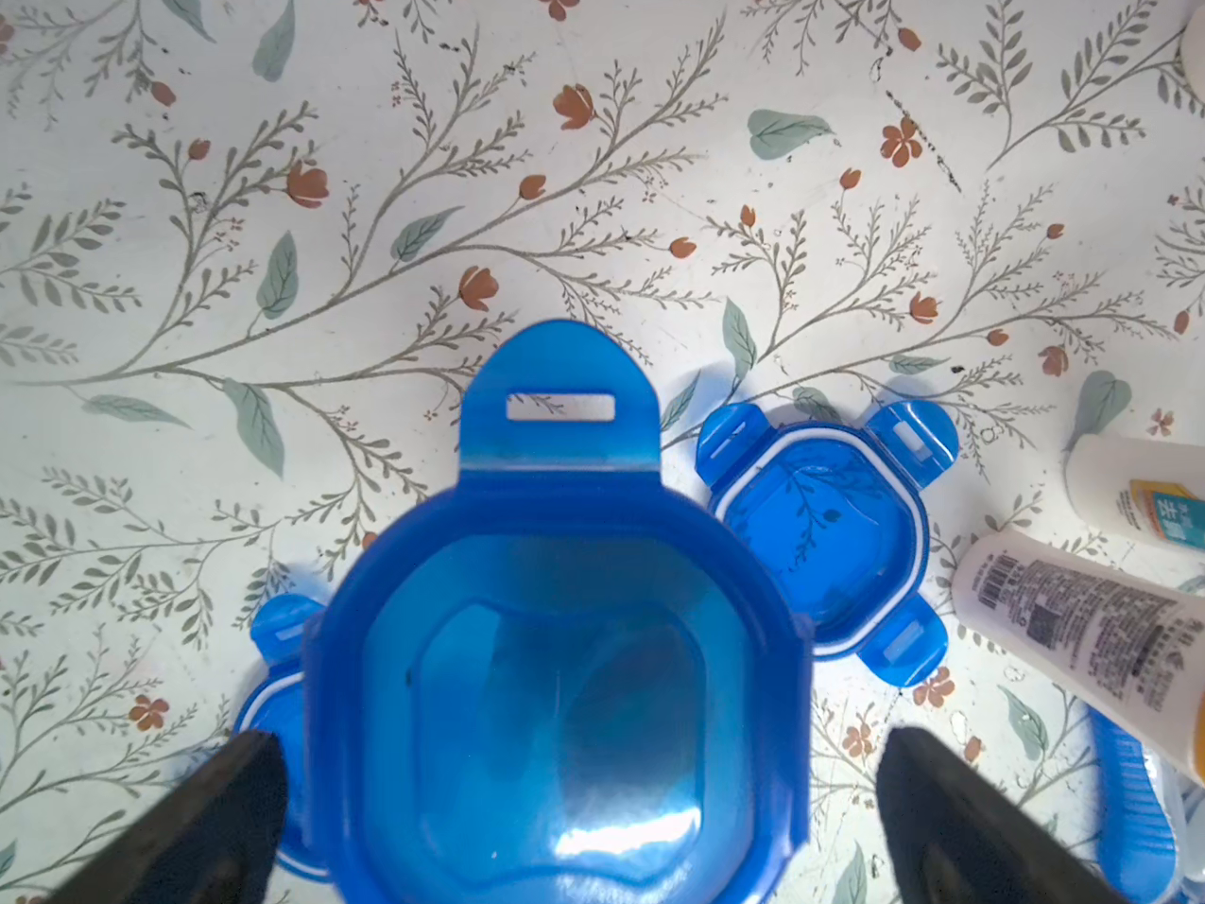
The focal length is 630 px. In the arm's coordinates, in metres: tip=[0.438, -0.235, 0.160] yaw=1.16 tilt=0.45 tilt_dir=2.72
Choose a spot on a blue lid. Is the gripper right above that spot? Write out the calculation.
Blue lid: at (562, 628)
Spot straight below the gripper: (598, 540)
Offset right in the picture ≈ -0.007 m
Offset up in the picture ≈ 0.016 m (measured parallel to the ground, though from here the point appears below the landing spot)
Picture right, in the arm's axes = (cos(yaw), sin(yaw)) = (cos(1.16), sin(1.16)) = (0.399, 0.917)
Picture up, in the arm's axes = (-sin(yaw), cos(yaw)) = (-0.917, 0.399)
Move = offset right × picture right + offset up × picture up = -0.007 × (0.399, 0.917) + 0.016 × (-0.917, 0.399) = (-0.017, 0.000) m
Goal = tip + move = (0.438, -0.235) + (-0.017, 0.000) = (0.421, -0.235) m
Distance to move = √((-0.017)² + 0.000²) = 0.017 m
Lined up (within 0.02 m)? 0.017 < 0.02, so yes
